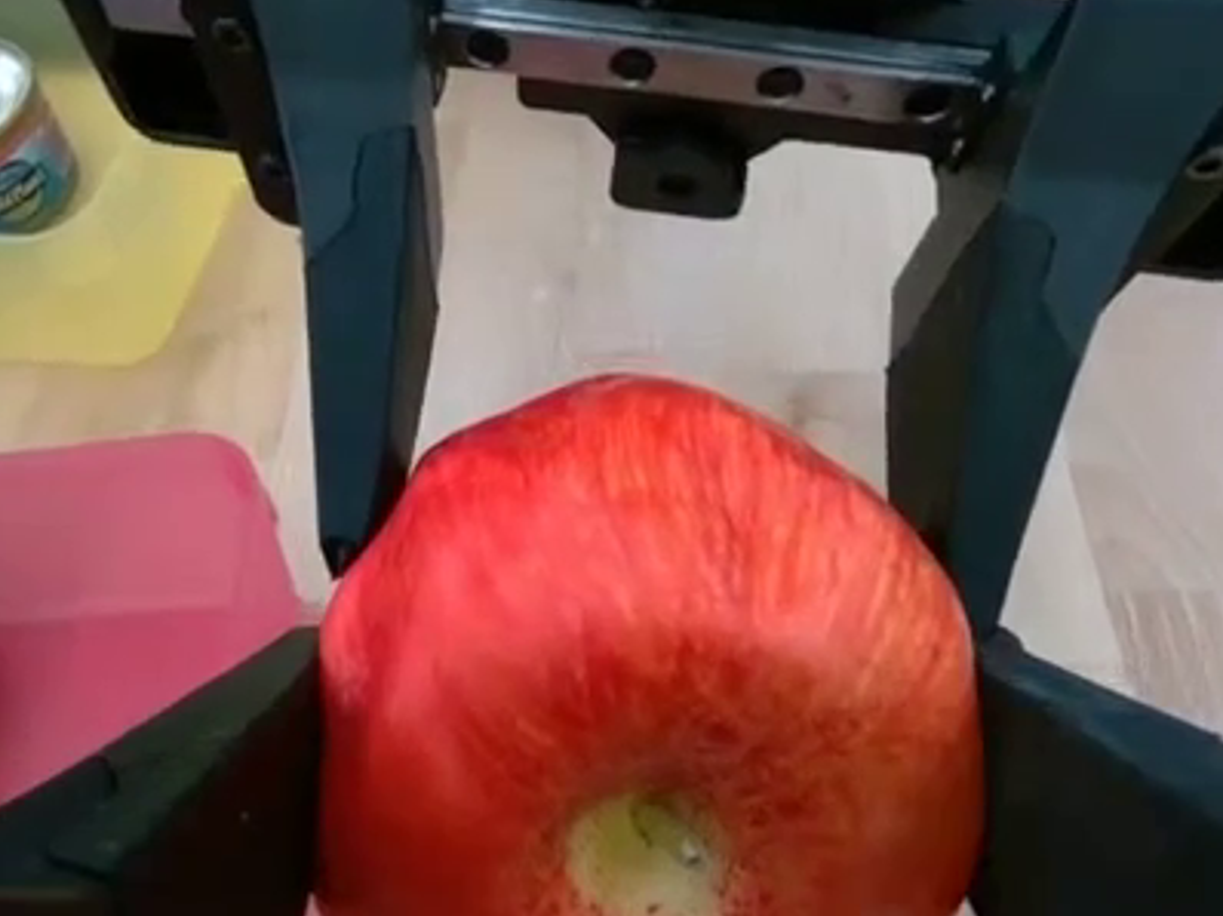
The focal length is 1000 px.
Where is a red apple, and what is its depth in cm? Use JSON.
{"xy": [649, 813], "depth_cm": 8.2}
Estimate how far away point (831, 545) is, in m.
0.083
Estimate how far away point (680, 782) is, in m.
0.081
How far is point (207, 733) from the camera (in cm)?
7.9
